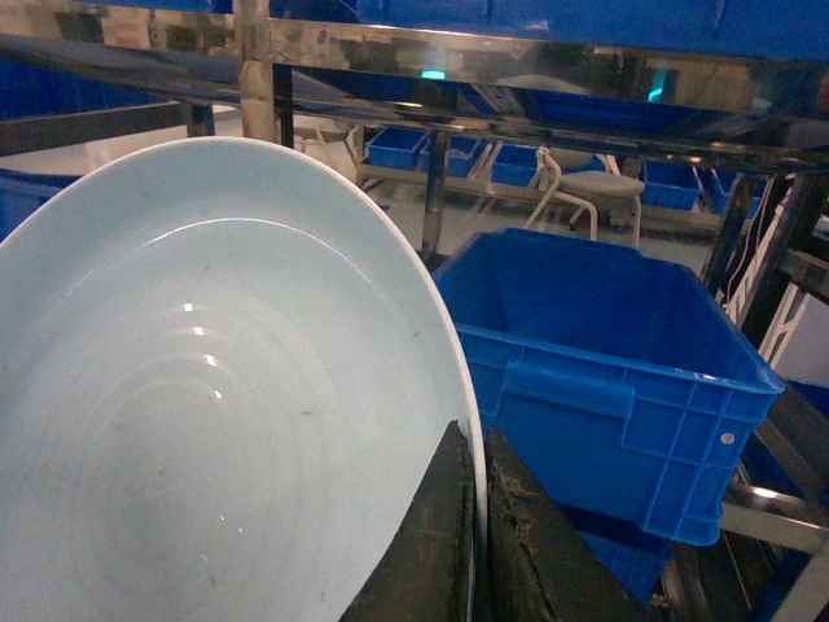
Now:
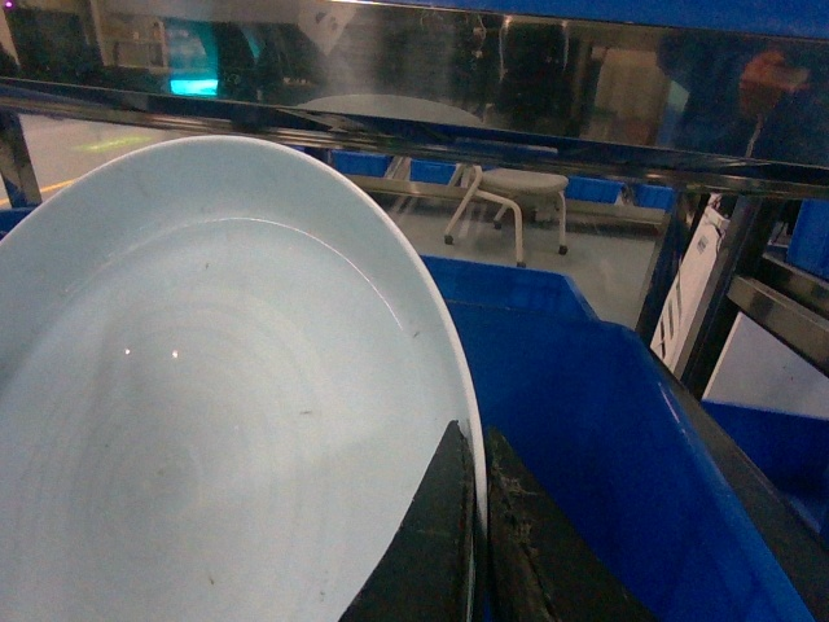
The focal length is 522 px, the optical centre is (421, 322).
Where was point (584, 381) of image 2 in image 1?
[651, 308]
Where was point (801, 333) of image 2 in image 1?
out of view
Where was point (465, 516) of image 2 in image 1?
on the gripper
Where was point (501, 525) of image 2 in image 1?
on the gripper
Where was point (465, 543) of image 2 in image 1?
on the gripper
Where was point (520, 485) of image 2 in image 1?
on the gripper
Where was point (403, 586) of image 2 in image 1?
on the gripper
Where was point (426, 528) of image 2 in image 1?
on the gripper
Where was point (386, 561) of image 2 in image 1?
on the gripper
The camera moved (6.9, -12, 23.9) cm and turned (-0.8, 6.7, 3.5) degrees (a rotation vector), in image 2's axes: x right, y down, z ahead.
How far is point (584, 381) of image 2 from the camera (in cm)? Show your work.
In image 1: (651, 308)
Lens distortion: small
Without the rotation = (651, 308) rotated by (0.8, -6.7, -3.5) degrees = (580, 290)
Shift in y = 290 - 381 = -91 px
Pixels from centre = 290 - 322 = -32 px
Depth = (focal length * move down - pixels from centre * move ahead) / shift = (522 * (-12) - (-32) * 23.9) / (-91) = (-6264 - (-764.8)) / (-91) = -5499.2 / (-91) = 60.4 cm
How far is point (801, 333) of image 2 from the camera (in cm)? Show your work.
In image 1: out of view, so can't triangulate
Depth: about 70.8 cm
